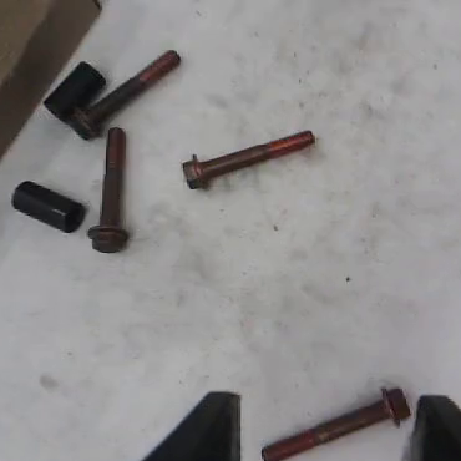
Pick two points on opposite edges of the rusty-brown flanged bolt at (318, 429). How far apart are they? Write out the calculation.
True size ~ 7.2 cm
Opposite edges: (265, 446), (407, 402)
Apparent size = sqrt((407 - 265)**2 + (446 - 402)**2) = 149 px
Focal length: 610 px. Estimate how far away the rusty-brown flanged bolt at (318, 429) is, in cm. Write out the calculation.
Depth = focal length * true size / apparent size = 610 * 7.2 / 149 = 29.5 cm
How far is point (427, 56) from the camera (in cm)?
35.9
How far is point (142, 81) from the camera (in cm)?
36.0
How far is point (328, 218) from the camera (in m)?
0.335
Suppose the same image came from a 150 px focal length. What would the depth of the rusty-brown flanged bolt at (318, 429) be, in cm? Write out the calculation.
Depth = focal length * true size / apparent size = 150 * 7.2 / 149 = 7.2 cm
